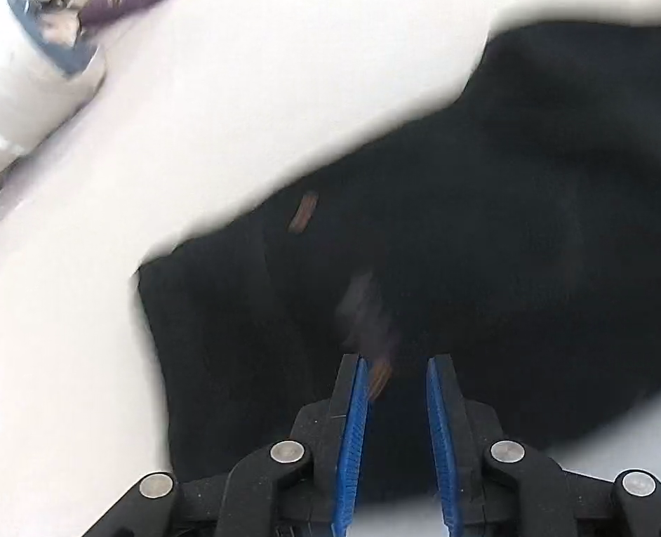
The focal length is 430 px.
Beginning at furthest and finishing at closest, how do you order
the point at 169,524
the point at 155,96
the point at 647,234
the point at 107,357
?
the point at 155,96 → the point at 107,357 → the point at 647,234 → the point at 169,524

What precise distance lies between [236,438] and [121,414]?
145 millimetres

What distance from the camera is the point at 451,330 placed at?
0.594 ft

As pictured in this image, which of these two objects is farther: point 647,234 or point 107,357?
point 107,357

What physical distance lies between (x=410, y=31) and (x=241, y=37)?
0.234 metres

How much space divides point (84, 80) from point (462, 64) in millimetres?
554

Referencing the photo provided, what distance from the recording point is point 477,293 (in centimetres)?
18.1

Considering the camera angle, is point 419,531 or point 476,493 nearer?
point 476,493

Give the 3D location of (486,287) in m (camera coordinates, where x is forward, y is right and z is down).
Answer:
(0.180, 0.067, 0.008)

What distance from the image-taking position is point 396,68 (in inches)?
13.94

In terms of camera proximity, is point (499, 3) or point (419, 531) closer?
point (419, 531)

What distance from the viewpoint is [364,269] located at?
20.6cm

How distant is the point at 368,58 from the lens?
1.233 feet

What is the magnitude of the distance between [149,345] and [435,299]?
0.730 ft

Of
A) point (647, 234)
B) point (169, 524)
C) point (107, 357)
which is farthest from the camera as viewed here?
point (107, 357)

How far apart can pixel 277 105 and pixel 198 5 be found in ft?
1.427

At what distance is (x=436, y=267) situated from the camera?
0.629 feet

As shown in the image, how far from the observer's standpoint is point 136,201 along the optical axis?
41.0 cm

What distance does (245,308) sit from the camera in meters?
0.229

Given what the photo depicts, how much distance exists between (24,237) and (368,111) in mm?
490

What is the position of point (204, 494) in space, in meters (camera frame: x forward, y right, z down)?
(0.072, -0.025, 0.042)

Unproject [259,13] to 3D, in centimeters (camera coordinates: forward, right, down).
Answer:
(51.1, -10.8, -34.0)

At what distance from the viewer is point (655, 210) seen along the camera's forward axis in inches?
6.42
